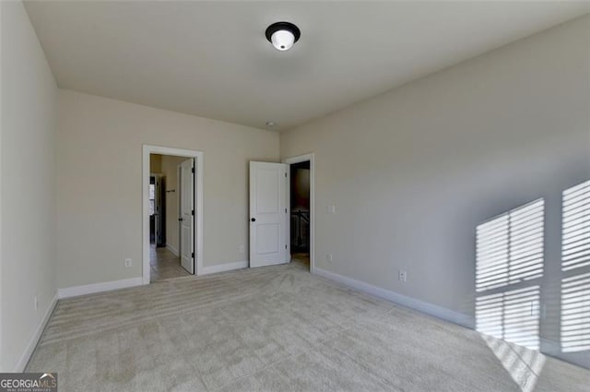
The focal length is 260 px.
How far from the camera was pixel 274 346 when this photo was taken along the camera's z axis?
2236mm

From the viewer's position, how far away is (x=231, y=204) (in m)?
4.79

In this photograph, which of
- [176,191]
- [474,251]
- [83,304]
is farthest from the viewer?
[176,191]

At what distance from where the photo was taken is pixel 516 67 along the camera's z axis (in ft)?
7.62

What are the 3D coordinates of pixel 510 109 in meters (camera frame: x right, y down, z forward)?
(1.94, -0.78, 2.36)

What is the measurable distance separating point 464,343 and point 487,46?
2680 millimetres

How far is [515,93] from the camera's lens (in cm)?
232

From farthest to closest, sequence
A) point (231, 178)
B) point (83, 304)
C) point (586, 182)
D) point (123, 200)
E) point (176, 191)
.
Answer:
1. point (176, 191)
2. point (231, 178)
3. point (123, 200)
4. point (83, 304)
5. point (586, 182)

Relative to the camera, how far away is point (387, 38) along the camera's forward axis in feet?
7.48

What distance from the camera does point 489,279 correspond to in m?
2.47

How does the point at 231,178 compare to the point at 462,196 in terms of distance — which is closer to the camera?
the point at 462,196

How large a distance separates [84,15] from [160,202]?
5.56 m

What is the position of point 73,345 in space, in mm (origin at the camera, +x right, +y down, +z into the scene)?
(-1903, 1282, 2240)

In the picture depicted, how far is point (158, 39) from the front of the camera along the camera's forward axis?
89.9 inches

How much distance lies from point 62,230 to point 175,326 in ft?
6.87

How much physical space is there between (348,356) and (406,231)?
5.37ft

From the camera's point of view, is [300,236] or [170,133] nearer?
[170,133]

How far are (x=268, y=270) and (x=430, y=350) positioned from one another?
9.64 ft

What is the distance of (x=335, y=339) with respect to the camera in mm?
2352

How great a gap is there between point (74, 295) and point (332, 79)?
13.9 feet

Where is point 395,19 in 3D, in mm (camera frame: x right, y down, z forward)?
(795, -1386, 2055)

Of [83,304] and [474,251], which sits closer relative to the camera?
[474,251]

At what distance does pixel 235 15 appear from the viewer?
79.0 inches
